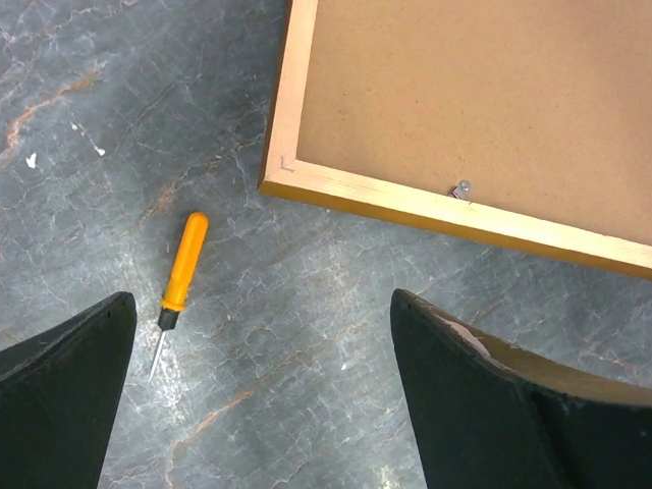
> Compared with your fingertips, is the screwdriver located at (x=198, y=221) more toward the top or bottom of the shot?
Top.
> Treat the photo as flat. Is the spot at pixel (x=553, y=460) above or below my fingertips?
Below.
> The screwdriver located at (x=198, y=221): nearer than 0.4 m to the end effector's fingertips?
Yep.
